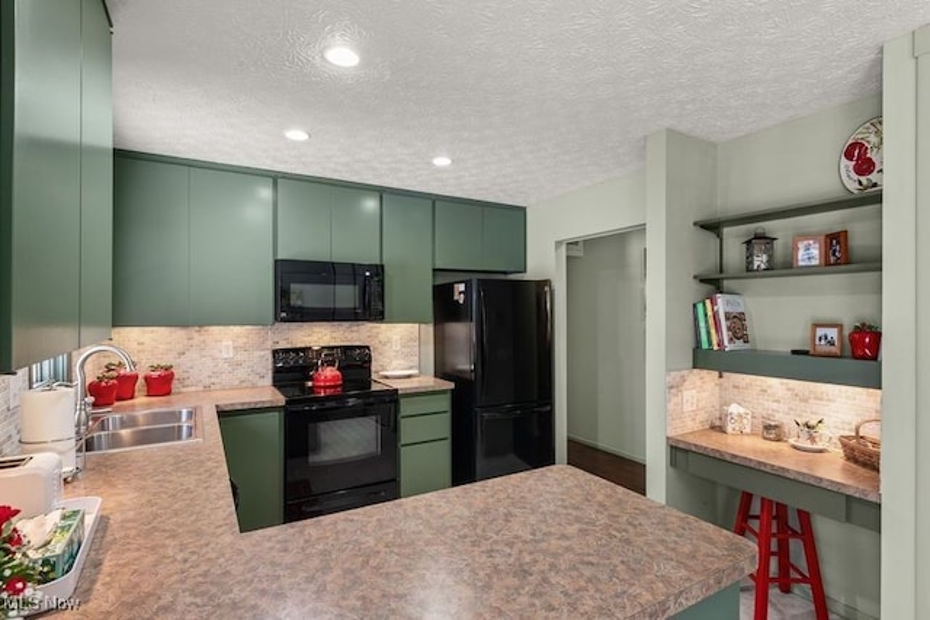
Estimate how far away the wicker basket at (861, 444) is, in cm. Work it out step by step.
Opposite edges: (873, 417), (873, 471)
Real span ≈ 22.8 cm
Apparent span = 471 - 417 = 54 px
Focal length ≈ 480 px
Distance from the camera = focal length · real span / apparent span = 480 · 22.8 / 54 = 202.7 cm
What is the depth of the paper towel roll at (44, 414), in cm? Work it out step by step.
Opposite edges: (47, 387), (47, 442)
Real span ≈ 16.3 cm
Apparent span = 442 - 387 = 55 px
Distance from the camera = focal length · real span / apparent span = 480 · 16.3 / 55 = 142.3 cm
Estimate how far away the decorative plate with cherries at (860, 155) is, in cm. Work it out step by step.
Opposite edges: (864, 122), (864, 192)
Real span ≈ 31.1 cm
Apparent span = 192 - 122 = 70 px
Distance from the camera = focal length · real span / apparent span = 480 · 31.1 / 70 = 213.3 cm
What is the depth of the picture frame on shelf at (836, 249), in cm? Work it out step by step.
Opposite edges: (837, 231), (836, 265)
Real span ≈ 15.4 cm
Apparent span = √((837 - 836)² + (265 - 231)²) = 34 px
Distance from the camera = focal length · real span / apparent span = 480 · 15.4 / 34 = 217.4 cm
